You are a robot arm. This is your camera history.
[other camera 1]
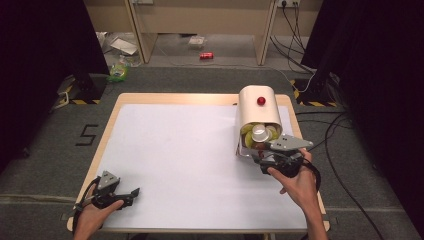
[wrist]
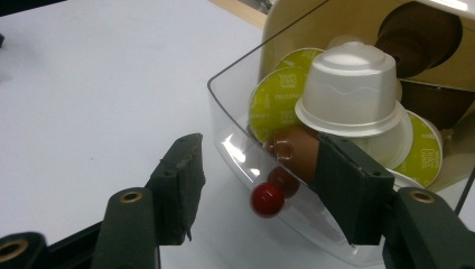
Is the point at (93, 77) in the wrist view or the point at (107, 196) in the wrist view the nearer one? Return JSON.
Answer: {"result": "point at (107, 196) in the wrist view"}
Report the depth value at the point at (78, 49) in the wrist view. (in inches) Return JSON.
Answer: {"result_in": 14.8}
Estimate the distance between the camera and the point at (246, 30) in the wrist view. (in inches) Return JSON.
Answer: {"result_in": 17.8}
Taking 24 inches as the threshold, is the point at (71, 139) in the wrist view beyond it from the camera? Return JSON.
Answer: {"result": false}
